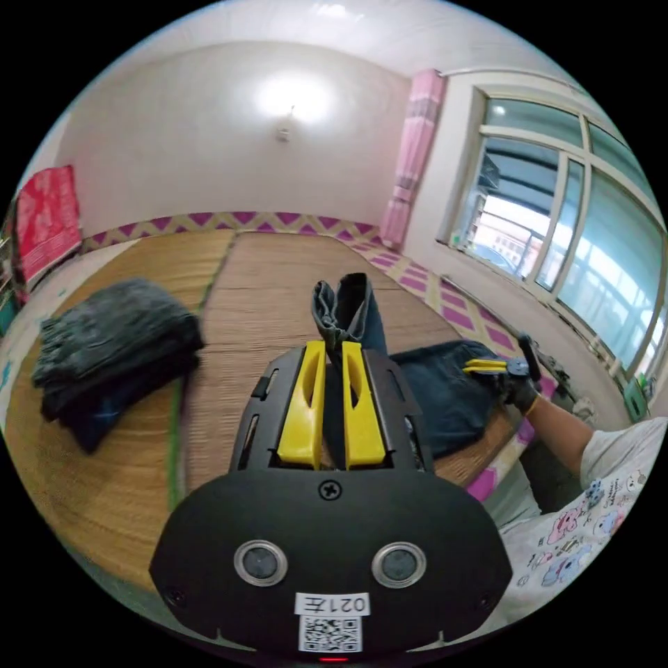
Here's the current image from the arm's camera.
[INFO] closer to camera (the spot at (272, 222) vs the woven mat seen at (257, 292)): the woven mat seen at (257, 292)
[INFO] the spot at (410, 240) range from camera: 6 ft
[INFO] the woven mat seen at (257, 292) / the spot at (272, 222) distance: 5 ft
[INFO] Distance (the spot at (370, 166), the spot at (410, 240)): 3 ft
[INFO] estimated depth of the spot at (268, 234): 5 ft
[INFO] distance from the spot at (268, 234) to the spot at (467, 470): 7 ft
